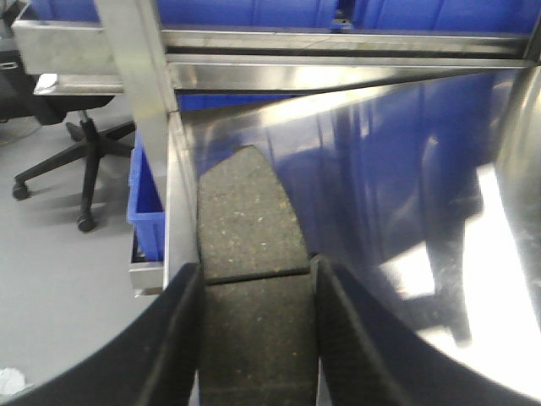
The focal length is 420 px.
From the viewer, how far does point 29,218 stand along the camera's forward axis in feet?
5.04

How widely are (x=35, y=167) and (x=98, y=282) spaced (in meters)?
0.58

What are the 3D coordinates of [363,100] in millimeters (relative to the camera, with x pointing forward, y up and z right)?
(602, 121, 150)

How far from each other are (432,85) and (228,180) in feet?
1.91

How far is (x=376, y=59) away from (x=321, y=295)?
59.8 centimetres

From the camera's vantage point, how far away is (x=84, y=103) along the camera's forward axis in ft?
4.14

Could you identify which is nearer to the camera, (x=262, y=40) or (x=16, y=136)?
(x=262, y=40)

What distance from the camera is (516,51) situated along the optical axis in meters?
0.68

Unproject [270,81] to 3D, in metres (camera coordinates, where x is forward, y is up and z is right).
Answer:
(0.615, 0.152, 0.017)

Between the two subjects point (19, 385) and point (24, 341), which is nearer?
point (19, 385)

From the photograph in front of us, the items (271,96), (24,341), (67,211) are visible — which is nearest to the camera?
(271,96)

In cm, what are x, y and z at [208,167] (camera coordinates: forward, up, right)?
(50.8, 2.1, -6.3)

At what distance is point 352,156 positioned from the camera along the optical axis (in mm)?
508

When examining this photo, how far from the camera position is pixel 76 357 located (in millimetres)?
1158

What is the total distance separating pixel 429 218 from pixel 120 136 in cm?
154.8

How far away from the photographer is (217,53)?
0.61 metres

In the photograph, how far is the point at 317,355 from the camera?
0.359 feet

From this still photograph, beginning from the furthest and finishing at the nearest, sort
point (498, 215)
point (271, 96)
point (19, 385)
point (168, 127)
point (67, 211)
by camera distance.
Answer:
point (67, 211) > point (19, 385) > point (271, 96) > point (168, 127) > point (498, 215)

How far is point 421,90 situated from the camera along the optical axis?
61.7 cm

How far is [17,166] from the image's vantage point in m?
1.77

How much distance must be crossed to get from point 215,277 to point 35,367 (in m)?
1.27

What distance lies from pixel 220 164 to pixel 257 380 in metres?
0.07

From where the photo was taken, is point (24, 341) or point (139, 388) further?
point (24, 341)
